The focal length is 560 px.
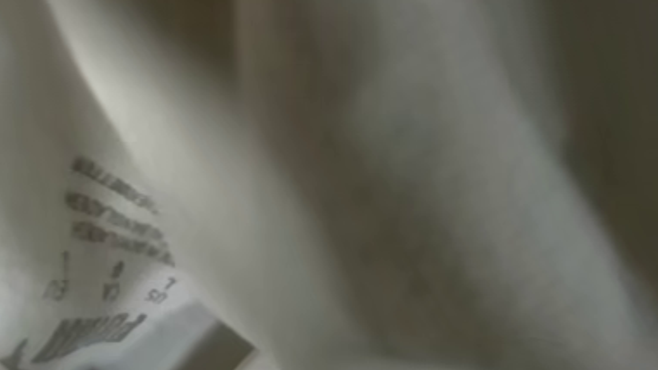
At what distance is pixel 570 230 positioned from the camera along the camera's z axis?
7.1 cm

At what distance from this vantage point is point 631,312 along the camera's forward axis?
7.2 cm

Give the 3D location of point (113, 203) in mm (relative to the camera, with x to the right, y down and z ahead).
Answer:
(-29, 2, 73)

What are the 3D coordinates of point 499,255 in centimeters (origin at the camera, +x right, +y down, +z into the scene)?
(2.1, 0.9, 7.0)

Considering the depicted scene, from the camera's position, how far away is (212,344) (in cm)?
8.9

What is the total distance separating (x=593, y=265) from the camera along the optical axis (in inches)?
2.81

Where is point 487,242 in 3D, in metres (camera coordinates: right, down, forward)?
(0.019, 0.007, 0.070)

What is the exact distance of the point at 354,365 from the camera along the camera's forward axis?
0.074 metres

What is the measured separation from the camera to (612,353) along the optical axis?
7.2 centimetres

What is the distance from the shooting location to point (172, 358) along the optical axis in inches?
3.48

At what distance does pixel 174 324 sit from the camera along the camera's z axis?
0.086 meters

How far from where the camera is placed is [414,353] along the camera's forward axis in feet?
0.238
